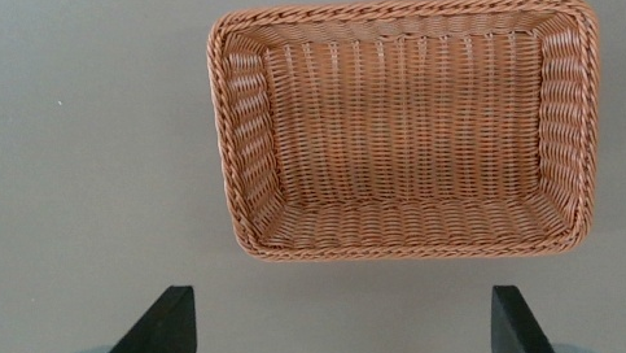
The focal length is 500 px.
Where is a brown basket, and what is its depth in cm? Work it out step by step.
Pixel: (405, 11)
Opposite edges: (218, 138), (596, 122)
Span in the image = sqrt((596 - 218)**2 + (138 - 122)**2) = 378 px
Physical span ~ 34.0 cm
Distance from the camera = focal length * physical span / span in the image = 500 * 34.0 / 378 = 45.0 cm
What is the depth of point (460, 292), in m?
0.555
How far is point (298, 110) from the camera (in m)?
0.513
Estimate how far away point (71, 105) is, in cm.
52.8
